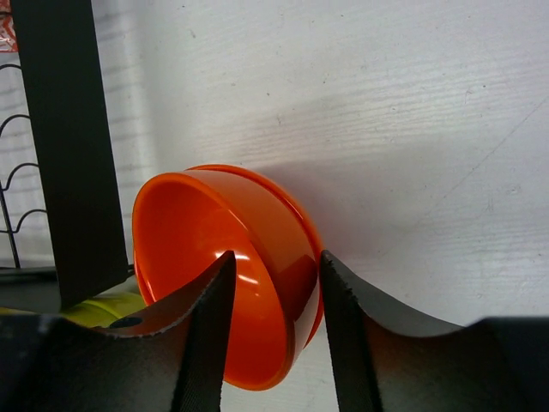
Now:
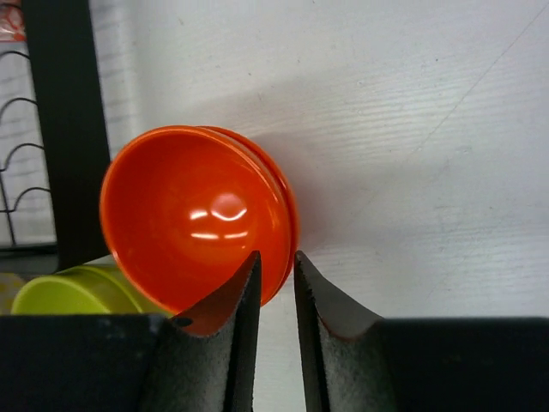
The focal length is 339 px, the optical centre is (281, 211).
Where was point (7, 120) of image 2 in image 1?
[9, 133]
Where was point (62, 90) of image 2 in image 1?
[63, 114]
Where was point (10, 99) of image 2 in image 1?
[11, 114]
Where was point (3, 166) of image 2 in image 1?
[5, 185]
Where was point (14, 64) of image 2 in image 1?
[14, 75]
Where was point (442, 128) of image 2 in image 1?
[486, 163]
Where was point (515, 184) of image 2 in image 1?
out of view
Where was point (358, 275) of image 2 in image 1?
hidden
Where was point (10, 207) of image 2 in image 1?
[13, 228]
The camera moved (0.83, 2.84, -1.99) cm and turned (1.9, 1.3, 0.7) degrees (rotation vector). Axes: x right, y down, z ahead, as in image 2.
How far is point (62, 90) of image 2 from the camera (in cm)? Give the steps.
In image 1: (63, 114)
Lens distortion: small
With the camera's turn undone = (63, 114) rotated by (-1.9, -1.3, -0.7) degrees = (53, 127)
Shift in y = 127 - 90 = 37 px
Pixels from centre = 127 - 211 = -84 px
Depth = (focal length * move down - pixels from centre * move ahead) / shift = (339 * 2.84 - (-84) * (-1.99)) / 37 = (962.76 - 167.16) / 37 = 795.6 / 37 = 21.5 cm
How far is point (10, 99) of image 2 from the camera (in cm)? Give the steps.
In image 1: (11, 114)
Lens distortion: small
With the camera's turn undone = (11, 114) rotated by (-1.9, -1.3, -0.7) degrees = (0, 128)
Shift in y = 128 - 99 = 29 px
Pixels from centre = 128 - 211 = -83 px
Depth = (focal length * move down - pixels from centre * move ahead) / shift = (339 * 2.84 - (-83) * (-1.99)) / 29 = (962.76 - 165.17) / 29 = 797.59 / 29 = 27.5 cm
